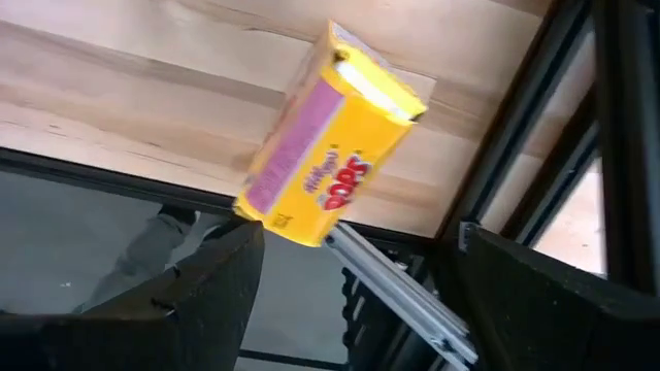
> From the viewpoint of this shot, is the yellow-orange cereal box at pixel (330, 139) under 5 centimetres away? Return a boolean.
False
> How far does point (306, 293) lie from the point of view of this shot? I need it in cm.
148 centimetres
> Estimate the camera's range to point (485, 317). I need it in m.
0.22 metres
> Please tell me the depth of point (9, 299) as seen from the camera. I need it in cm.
149 centimetres
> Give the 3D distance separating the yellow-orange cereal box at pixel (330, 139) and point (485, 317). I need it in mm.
182 millimetres
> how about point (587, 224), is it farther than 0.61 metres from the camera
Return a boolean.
False
